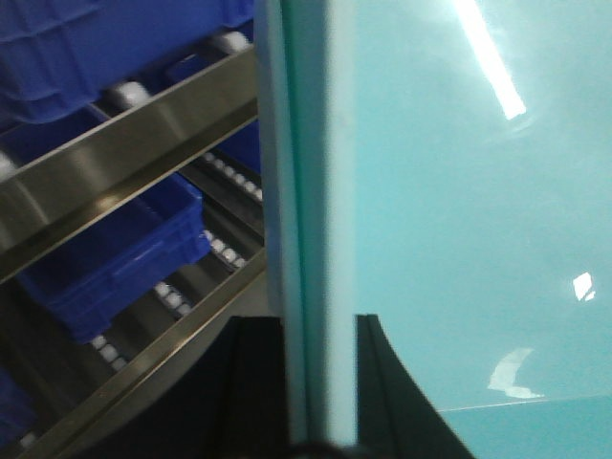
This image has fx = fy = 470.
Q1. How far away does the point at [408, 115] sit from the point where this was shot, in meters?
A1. Approximately 0.164 meters.

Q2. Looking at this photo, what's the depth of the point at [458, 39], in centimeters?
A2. The depth is 15.6 centimeters.

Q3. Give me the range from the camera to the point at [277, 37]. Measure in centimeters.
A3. The point at [277, 37] sits about 8.9 centimeters away.

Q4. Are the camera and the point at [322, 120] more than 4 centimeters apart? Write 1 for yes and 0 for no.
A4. 1

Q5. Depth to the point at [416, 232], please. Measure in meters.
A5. It's roughly 0.179 meters from the lens.

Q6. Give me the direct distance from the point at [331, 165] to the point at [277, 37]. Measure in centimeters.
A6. About 3.0 centimeters.

